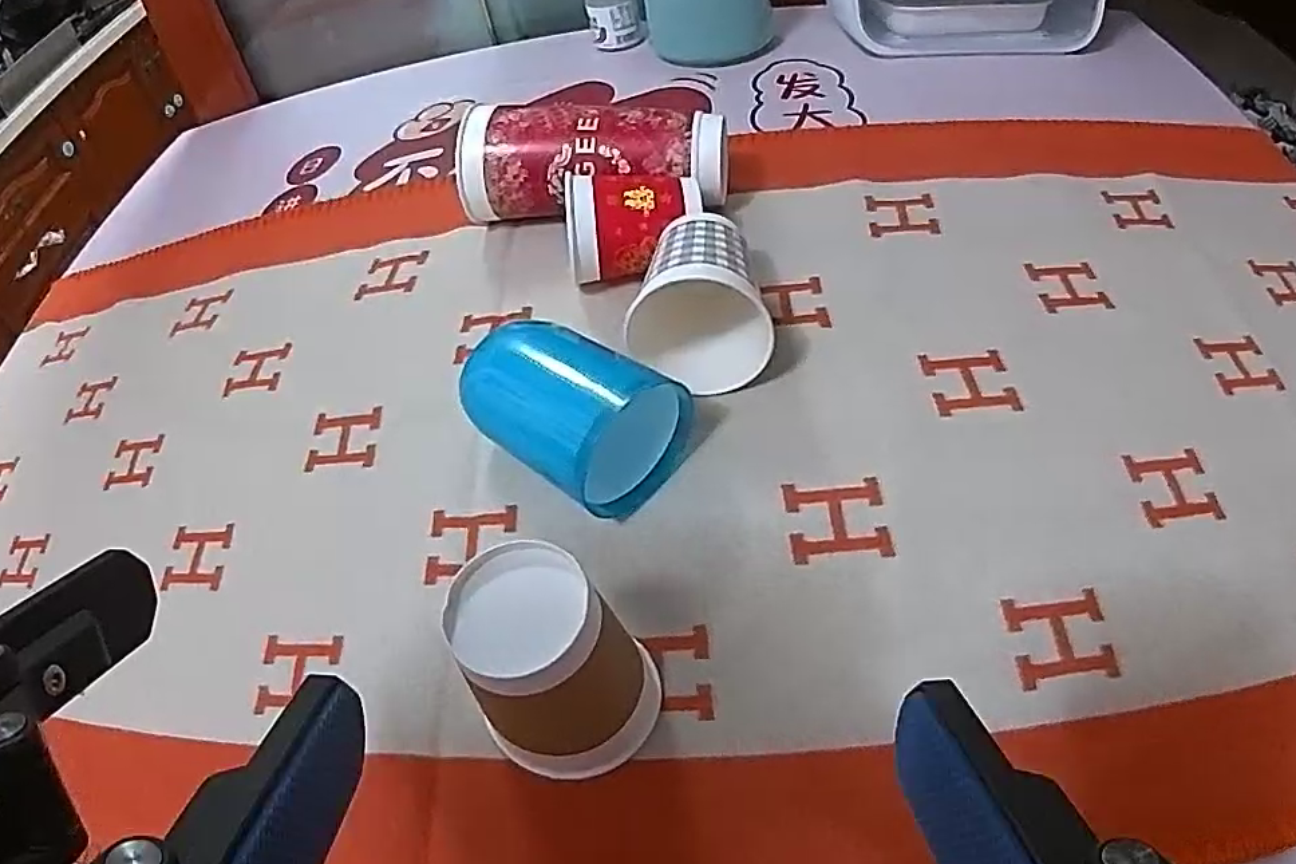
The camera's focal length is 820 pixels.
Grasp planning: width of the blue plastic cup @ (589, 418) in cm?
6.7
Please tell me how long the blue plastic cup @ (589, 418) is. [cm]
11.7
please estimate depth for the brown paper cup @ (560, 678)
[cm]
27.3
